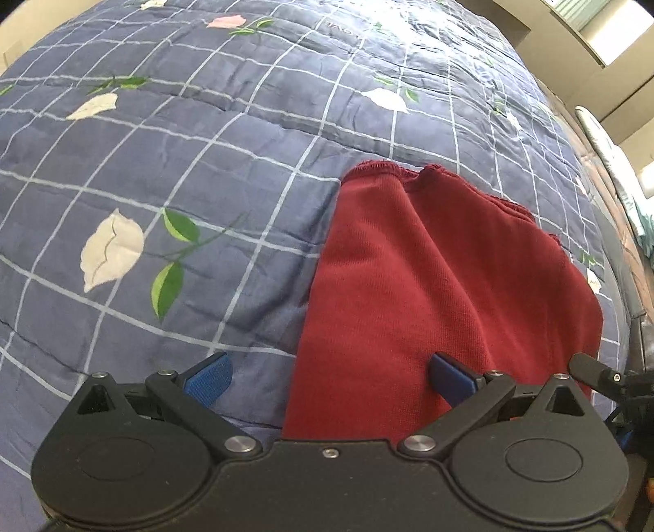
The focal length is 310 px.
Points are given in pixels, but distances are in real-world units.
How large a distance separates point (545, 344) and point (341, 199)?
0.166m

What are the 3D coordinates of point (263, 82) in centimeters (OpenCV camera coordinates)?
(-6.4, -18.7, 23.7)

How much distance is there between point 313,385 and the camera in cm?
12.5

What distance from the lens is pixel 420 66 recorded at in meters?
0.342

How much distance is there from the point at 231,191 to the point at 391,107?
0.196 meters

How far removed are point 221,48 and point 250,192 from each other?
0.202m

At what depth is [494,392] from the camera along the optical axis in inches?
3.16

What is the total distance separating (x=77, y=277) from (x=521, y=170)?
1.470 ft

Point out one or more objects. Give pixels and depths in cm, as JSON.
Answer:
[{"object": "quilt", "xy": [204, 164], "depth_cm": 18.7}, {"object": "red garment", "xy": [442, 295], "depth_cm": 15.8}]

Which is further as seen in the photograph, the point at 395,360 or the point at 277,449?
the point at 395,360

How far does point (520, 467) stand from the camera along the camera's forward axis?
0.046 meters

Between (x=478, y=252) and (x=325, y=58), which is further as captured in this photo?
(x=325, y=58)

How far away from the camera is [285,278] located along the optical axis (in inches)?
7.20

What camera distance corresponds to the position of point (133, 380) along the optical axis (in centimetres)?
13.4

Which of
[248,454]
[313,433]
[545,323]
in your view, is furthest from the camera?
[545,323]

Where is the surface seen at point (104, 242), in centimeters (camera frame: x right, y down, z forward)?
(-13.7, -2.4, 14.6)

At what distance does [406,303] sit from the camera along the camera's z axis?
0.148m

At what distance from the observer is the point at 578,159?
57.3 centimetres
